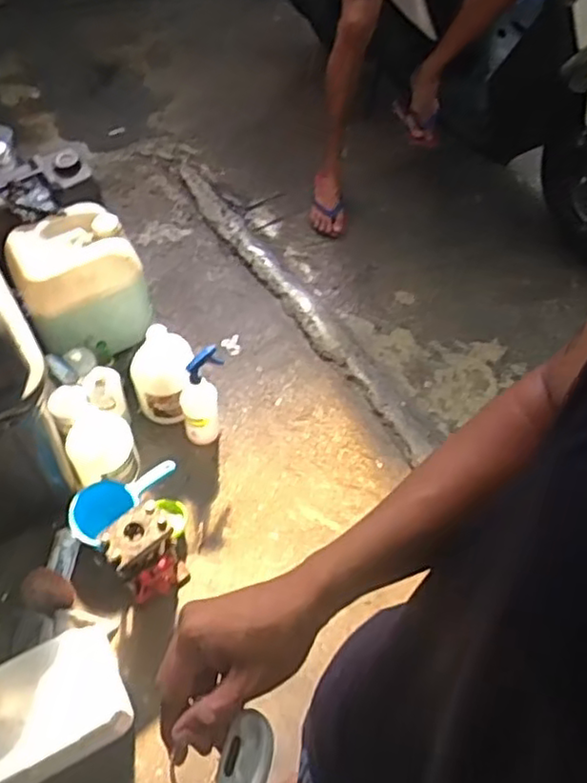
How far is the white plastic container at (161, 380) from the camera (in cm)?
163.8
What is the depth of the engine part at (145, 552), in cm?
141.3
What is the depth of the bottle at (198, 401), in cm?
160.9
